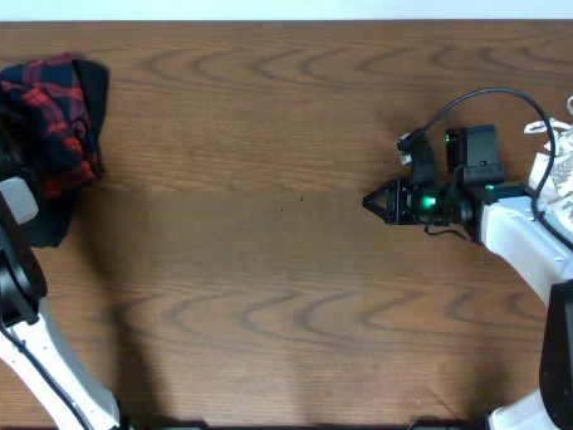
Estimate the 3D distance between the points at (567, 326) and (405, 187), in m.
0.365
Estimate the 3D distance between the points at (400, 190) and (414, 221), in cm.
5.5
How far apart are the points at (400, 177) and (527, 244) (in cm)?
25.0
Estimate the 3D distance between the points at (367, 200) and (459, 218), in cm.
21.8
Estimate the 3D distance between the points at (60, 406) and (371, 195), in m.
0.516
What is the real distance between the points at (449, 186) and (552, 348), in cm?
32.3
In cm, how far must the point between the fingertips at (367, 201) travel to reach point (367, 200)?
0.8
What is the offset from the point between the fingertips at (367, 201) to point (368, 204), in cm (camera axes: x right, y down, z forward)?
0.0, 0.4, -1.1
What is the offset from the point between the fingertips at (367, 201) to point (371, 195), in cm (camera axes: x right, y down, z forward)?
0.3, -0.9, -1.5
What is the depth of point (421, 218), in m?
0.795
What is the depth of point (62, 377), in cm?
61.9
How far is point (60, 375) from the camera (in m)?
0.617
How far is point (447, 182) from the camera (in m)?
0.771
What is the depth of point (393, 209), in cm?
79.5
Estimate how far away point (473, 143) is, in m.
0.701
